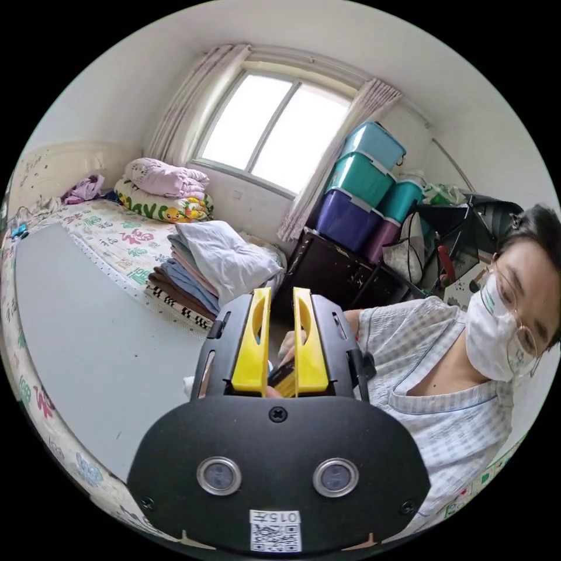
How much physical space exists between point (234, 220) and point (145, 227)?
1.048 m

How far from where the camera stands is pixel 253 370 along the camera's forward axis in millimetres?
66

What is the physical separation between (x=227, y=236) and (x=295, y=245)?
3.772 ft

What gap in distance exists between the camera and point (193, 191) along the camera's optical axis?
1227 millimetres

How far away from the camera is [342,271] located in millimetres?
1232

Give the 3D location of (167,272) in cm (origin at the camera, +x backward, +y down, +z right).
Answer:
(-55.8, -5.0, -46.2)

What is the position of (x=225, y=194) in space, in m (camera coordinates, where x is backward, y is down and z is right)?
(-1.675, -1.048, -0.669)

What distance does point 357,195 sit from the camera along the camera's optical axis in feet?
3.304

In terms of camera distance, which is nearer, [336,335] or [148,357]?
[336,335]

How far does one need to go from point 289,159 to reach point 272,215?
73.3 centimetres

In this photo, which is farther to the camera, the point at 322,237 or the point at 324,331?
the point at 322,237

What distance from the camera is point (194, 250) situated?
1.821ft

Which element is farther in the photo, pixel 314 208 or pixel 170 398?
pixel 314 208

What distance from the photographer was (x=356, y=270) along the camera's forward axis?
1211mm

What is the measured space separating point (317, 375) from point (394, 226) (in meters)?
1.341

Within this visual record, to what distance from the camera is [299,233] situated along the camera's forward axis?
1.537m

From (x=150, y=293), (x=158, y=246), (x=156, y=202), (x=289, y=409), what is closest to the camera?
(x=289, y=409)

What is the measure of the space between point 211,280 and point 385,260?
110.9 cm

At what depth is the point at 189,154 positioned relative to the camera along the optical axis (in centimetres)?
140.7

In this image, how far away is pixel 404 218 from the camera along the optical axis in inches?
38.27

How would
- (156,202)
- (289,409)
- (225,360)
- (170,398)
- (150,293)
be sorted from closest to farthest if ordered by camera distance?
1. (289,409)
2. (225,360)
3. (170,398)
4. (150,293)
5. (156,202)

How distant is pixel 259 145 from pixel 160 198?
1293 mm

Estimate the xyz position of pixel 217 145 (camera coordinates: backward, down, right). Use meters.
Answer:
(-1.567, -1.819, -0.856)
